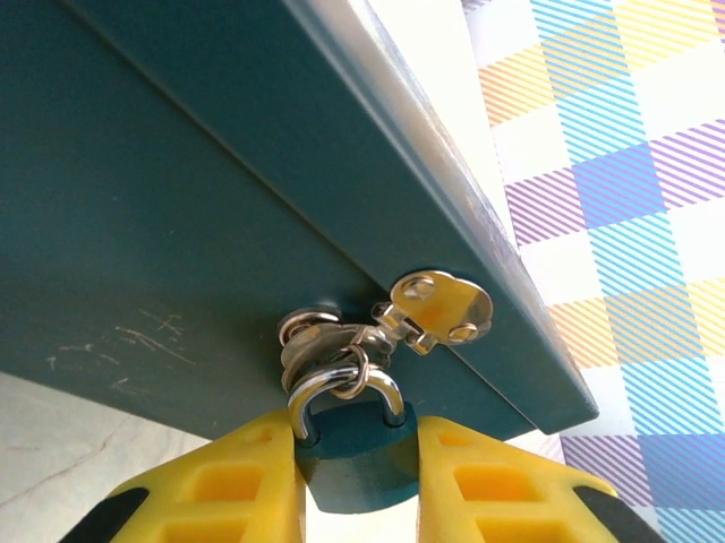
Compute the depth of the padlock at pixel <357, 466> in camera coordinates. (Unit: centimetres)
7.7cm
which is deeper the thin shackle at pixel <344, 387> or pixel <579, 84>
Pixel <579, 84>
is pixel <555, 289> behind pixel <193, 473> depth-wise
Yes
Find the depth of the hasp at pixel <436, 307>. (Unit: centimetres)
7.1cm
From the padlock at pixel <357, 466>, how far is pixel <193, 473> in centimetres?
2.7cm
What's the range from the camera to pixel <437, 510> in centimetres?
6.2cm
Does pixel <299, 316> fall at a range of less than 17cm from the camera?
Yes
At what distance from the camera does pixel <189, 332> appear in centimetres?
7.9cm
